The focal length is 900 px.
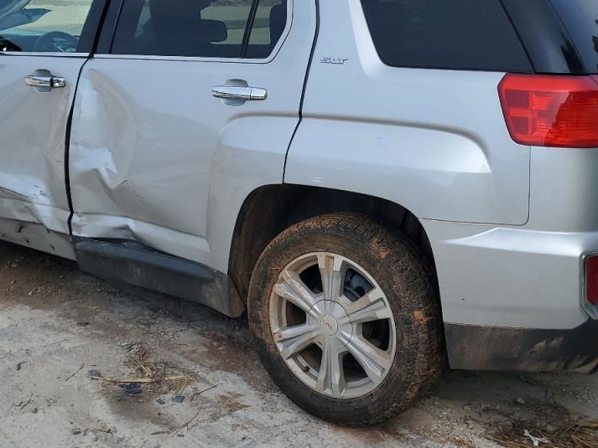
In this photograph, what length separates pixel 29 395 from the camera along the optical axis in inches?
148

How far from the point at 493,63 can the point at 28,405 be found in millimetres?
2278

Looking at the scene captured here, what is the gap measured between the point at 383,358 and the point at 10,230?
2192mm

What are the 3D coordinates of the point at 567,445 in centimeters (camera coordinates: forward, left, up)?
(345, -101, -83)

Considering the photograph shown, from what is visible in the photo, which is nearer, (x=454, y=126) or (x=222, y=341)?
(x=454, y=126)

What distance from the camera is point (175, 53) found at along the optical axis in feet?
12.5

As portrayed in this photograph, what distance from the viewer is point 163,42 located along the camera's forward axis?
152 inches

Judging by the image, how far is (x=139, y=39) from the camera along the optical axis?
12.9 feet

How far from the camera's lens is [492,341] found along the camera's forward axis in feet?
10.2

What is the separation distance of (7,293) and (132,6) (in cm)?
184

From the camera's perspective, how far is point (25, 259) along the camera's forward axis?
540cm

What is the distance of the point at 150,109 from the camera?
12.4 feet

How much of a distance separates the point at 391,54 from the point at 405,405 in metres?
1.29

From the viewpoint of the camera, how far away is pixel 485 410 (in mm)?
3731

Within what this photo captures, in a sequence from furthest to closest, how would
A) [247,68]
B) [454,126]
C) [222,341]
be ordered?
[222,341] > [247,68] > [454,126]

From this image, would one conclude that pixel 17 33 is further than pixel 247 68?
Yes

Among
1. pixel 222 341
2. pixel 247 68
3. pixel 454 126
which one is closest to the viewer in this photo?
pixel 454 126

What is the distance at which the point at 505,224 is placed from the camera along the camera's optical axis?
9.68ft

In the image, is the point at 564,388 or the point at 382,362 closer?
the point at 382,362

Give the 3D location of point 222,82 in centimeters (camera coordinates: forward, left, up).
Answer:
(357, 31, 57)

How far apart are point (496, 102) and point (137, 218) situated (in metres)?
1.74

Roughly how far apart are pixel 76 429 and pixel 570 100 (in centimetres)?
219

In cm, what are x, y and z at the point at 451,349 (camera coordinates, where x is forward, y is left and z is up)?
(319, -53, -44)
